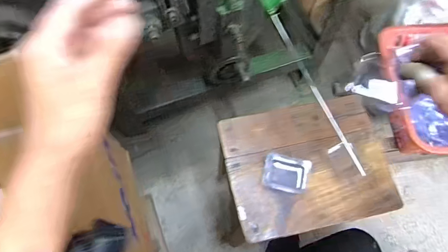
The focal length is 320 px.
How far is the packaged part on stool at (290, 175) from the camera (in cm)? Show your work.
Edge pixels: (263, 168), (307, 178)
Actual span across the line of sight ≈ 8.6 cm
Span in pixels = √((307 - 263)² + (178 - 168)²) = 45 px
Depth = focal length · actual span / span in pixels = 320 · 8.6 / 45 = 61.2 cm
